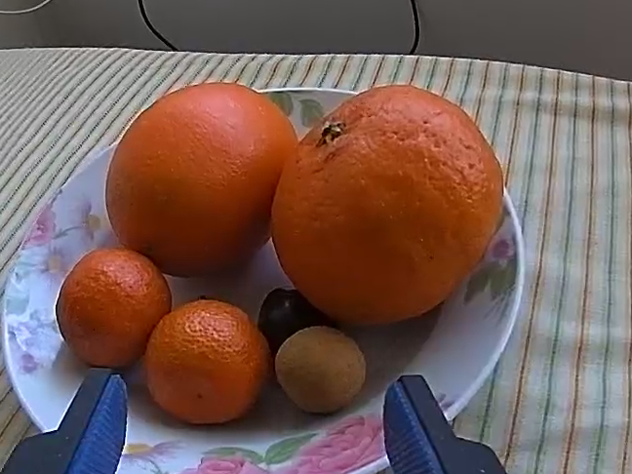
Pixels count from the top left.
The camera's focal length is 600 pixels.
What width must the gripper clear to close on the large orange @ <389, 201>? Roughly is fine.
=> 6 centimetres
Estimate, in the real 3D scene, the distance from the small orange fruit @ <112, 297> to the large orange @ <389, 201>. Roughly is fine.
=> 9 centimetres
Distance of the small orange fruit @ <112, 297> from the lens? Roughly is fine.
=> 18 centimetres
